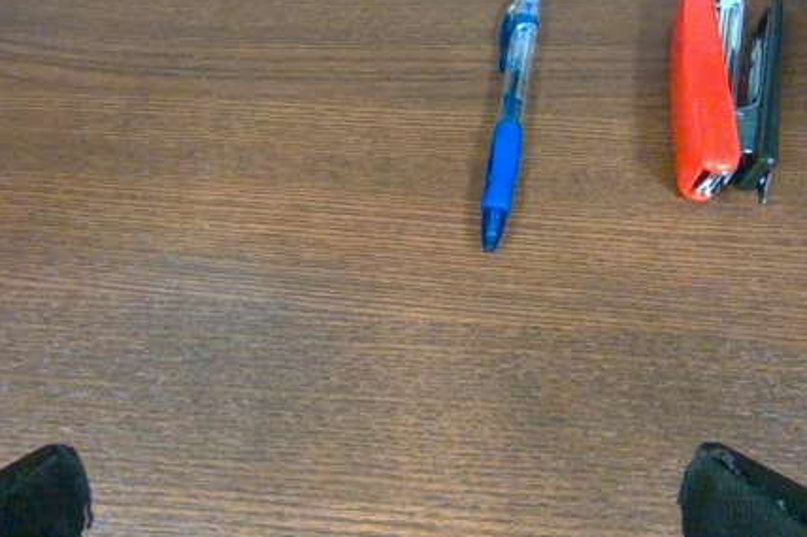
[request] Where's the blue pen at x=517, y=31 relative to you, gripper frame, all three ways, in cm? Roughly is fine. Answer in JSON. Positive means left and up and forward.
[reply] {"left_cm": -6, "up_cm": 4, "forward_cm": 21}
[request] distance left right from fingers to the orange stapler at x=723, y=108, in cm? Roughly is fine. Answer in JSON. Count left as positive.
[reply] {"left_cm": -12}
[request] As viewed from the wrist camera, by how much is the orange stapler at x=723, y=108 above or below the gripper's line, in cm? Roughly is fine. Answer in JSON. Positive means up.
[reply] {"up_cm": 2}
